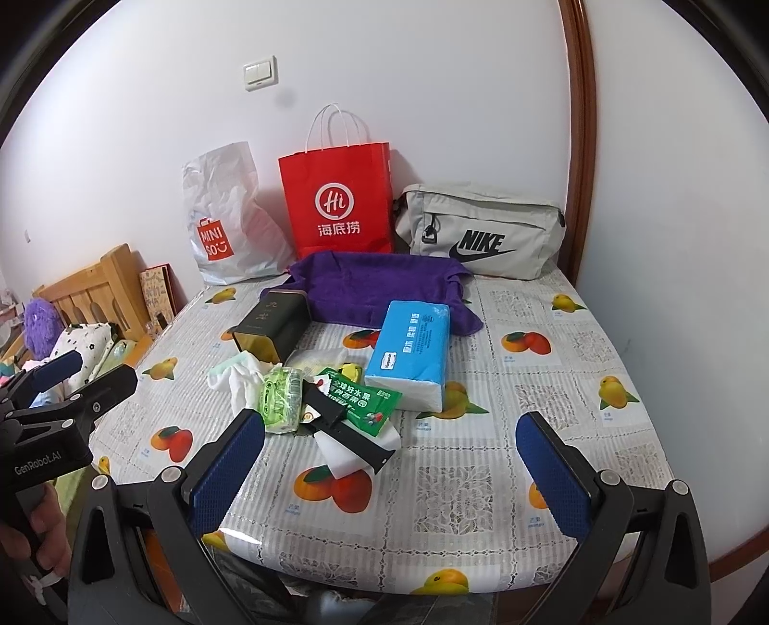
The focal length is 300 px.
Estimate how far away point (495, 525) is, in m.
0.227
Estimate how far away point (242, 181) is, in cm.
51.0
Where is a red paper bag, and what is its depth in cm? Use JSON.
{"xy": [337, 189], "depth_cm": 57.8}
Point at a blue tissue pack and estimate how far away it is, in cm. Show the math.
Location: (407, 363)
Edges: (373, 351), (446, 358)
Size in pixels = √((446 − 373)² + (358 − 351)²) = 73 px
Actual size ≈ 8.8 cm
Distance from the camera = focal length × actual size ÷ size in pixels = 300 × 8.8 ÷ 73 = 36.2 cm
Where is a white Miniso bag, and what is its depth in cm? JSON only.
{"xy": [239, 243], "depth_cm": 56.9}
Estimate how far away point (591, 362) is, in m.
0.387
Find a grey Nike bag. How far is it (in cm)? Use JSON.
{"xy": [495, 233], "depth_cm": 55.9}
